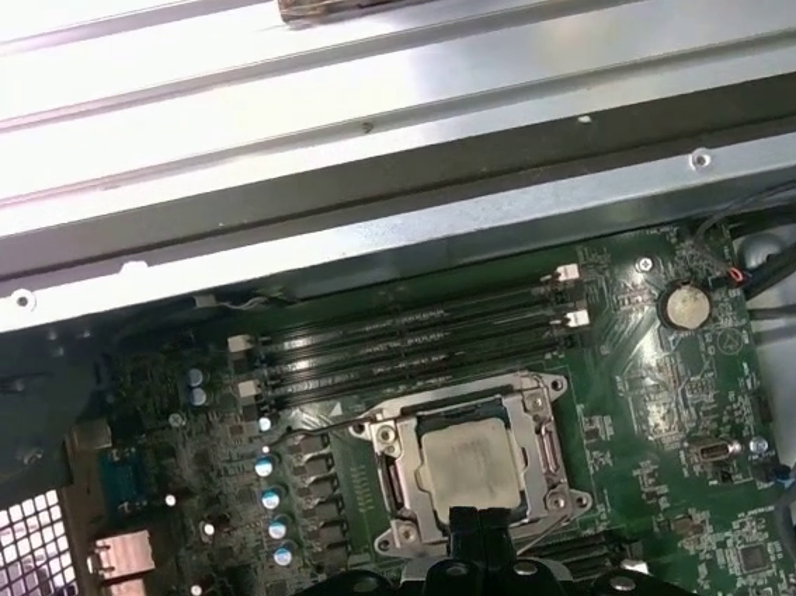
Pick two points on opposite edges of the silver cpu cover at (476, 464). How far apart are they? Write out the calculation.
Physical span ≈ 8.3 cm
Edge pixels: (381, 484), (560, 448)
Apparent span = √((560 - 381)² + (484 - 448)²) = 183 px
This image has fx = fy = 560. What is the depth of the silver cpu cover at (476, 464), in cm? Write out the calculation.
Depth = focal length × physical span / apparent span = 560 × 8.3 / 183 = 25.4 cm
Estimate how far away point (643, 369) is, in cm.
26.0
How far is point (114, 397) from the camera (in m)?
0.252
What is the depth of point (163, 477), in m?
0.257
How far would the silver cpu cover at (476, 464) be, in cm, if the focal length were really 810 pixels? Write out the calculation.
Depth = focal length × physical span / apparent span = 810 × 8.3 / 183 = 36.7 cm
